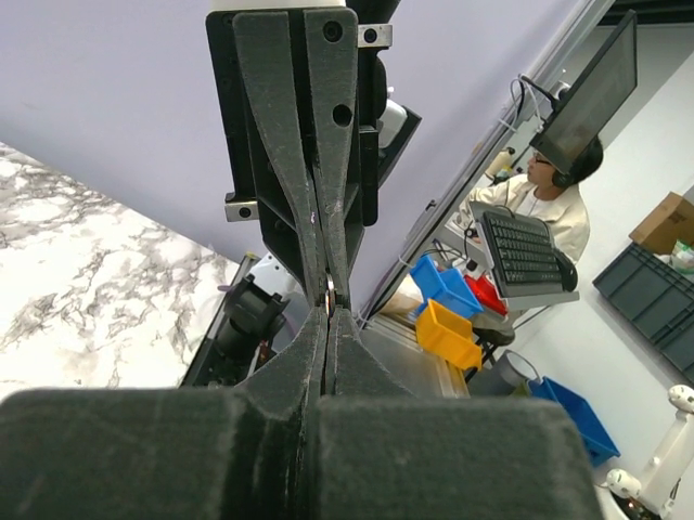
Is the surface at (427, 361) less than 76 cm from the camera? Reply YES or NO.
NO
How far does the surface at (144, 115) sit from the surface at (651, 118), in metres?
~3.318 m
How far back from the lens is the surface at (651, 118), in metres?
About 2.896 m from the camera.
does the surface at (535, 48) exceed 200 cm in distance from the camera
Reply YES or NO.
NO
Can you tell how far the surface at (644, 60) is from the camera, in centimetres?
Maybe 321.1 cm.
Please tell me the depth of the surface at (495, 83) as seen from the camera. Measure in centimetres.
77.1 cm, roughly.
